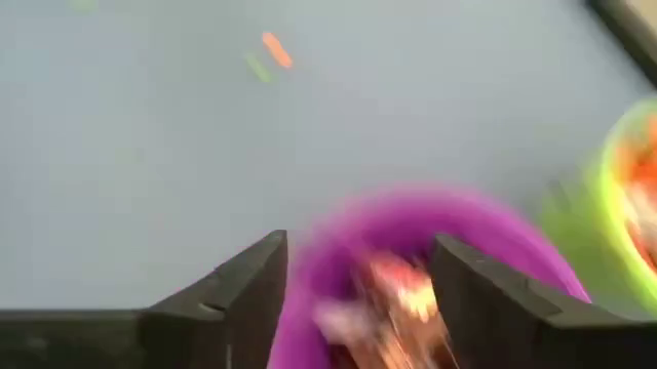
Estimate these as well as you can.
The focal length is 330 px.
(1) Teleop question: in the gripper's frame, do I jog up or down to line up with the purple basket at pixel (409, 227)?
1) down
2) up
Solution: 1)
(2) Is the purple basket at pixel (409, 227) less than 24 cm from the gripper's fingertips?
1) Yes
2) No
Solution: 1)
